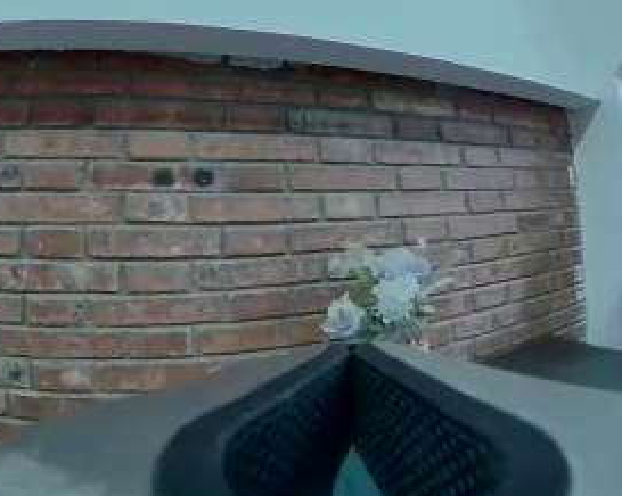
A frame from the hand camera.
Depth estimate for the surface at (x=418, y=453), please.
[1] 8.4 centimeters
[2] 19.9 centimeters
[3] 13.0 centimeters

[1] 8.4 centimeters

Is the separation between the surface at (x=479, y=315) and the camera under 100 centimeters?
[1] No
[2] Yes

[2] Yes

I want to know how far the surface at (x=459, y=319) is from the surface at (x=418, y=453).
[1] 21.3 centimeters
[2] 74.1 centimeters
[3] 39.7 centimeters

[2] 74.1 centimeters

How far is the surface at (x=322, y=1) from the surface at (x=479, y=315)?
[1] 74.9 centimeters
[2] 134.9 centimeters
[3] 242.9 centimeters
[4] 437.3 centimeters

[1] 74.9 centimeters

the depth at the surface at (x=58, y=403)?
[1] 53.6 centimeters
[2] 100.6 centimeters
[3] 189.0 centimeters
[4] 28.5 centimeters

[1] 53.6 centimeters

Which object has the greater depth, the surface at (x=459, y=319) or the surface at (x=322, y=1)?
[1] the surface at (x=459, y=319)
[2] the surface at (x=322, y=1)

[1] the surface at (x=459, y=319)

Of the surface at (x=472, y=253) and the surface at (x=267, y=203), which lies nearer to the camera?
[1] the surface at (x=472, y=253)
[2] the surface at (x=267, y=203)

[2] the surface at (x=267, y=203)

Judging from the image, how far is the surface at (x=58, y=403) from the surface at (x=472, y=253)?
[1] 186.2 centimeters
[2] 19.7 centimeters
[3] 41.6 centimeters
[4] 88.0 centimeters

[4] 88.0 centimeters

